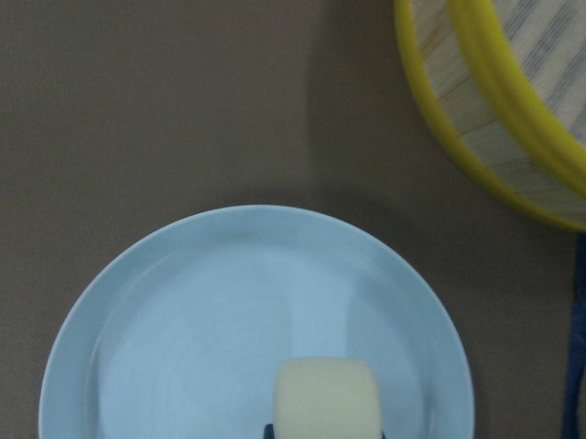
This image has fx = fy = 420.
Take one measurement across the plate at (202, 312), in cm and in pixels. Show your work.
Real span ≈ 16.2 cm
Edge pixels: (64, 321), (451, 321)
Span in pixels = 451 - 64 = 387 px
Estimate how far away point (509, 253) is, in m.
0.20
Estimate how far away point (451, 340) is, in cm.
18.2
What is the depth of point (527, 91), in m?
0.13
